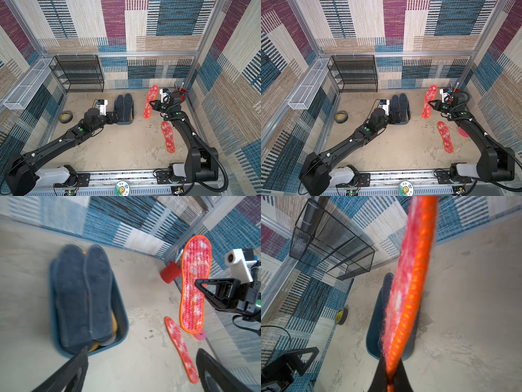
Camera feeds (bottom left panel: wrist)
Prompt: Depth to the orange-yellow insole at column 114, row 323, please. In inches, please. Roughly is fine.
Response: about 12 in

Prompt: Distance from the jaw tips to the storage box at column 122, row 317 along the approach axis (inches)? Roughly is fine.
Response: about 7 in

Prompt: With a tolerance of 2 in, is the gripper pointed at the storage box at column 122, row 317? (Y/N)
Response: N

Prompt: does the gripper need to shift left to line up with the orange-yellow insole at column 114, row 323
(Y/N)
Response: Y

